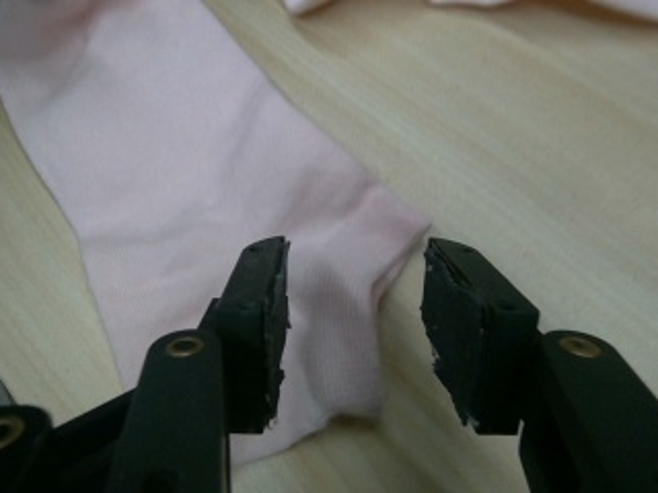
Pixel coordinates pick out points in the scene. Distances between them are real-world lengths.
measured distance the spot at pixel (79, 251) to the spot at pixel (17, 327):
2.9 centimetres
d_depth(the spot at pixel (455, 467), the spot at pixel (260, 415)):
3.8 centimetres
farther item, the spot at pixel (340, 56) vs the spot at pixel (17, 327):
The spot at pixel (340, 56)
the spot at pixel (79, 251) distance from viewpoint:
13.9 centimetres
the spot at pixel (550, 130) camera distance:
13.9 centimetres
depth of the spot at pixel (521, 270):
12.6 centimetres
